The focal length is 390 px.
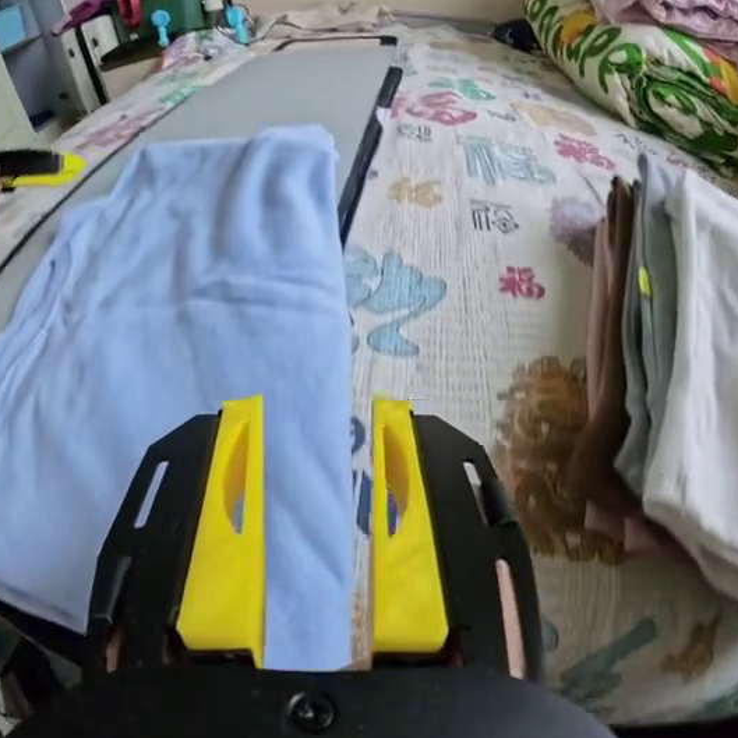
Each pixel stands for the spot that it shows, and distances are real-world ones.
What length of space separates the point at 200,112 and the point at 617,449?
0.869 m

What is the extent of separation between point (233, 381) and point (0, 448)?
8.31 inches

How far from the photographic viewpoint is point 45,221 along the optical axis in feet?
1.493

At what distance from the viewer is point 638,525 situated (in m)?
0.216

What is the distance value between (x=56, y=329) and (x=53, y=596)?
247mm

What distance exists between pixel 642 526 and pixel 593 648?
87 mm

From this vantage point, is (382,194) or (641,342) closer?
(641,342)

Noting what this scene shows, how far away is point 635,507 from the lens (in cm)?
21.7

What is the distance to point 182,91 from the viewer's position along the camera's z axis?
83.6cm

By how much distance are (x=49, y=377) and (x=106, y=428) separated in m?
0.091

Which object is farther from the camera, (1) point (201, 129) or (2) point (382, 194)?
(1) point (201, 129)

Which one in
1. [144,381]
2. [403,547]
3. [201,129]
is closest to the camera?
[403,547]

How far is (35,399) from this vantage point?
253 mm

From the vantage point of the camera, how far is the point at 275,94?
27.45 inches

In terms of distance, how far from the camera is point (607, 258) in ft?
1.227

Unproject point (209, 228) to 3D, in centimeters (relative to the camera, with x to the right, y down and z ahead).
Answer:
(-16.2, -15.1, 37.9)

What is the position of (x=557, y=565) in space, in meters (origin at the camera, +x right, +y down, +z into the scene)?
(0.127, 0.124, 0.224)

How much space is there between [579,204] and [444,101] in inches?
15.61

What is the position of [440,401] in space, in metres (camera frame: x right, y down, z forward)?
(0.053, 0.023, 0.292)

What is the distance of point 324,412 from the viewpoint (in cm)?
26.8

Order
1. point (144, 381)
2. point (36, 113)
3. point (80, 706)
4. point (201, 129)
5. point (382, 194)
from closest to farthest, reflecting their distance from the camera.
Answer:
point (80, 706)
point (144, 381)
point (382, 194)
point (201, 129)
point (36, 113)

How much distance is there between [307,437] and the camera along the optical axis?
10.04 inches

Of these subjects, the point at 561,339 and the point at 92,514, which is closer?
the point at 92,514
